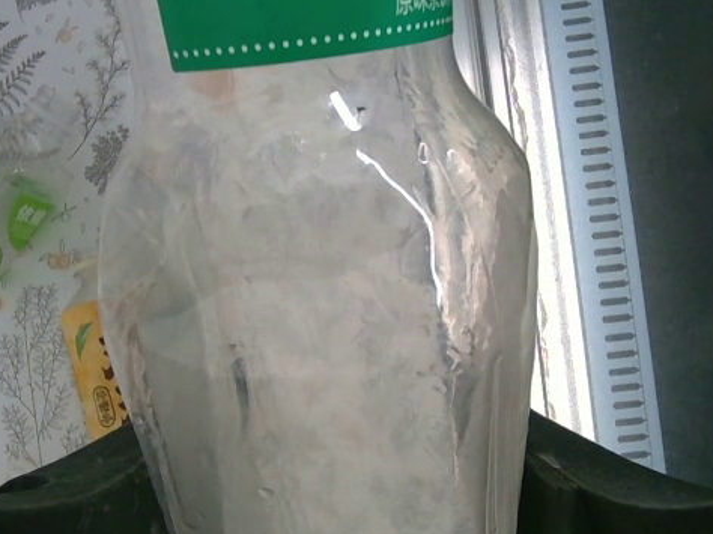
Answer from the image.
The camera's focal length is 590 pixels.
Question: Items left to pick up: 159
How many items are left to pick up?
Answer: 159 items

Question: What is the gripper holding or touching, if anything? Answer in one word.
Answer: Bottle

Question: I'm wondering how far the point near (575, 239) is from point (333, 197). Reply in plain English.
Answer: The direct distance between point (333, 197) and the point near (575, 239) works out to 35.5 centimetres.

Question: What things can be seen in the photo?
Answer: A large clear bottle with a green label, a yellow-orange package, a small clear and green item, a cloth or surface printed with plants, a silvery metal edge, a pale slotted strip and dark gripper parts.

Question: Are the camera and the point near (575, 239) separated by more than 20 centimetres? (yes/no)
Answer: yes

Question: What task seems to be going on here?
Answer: A gripper seems to be picking up or moving a clear bottle.

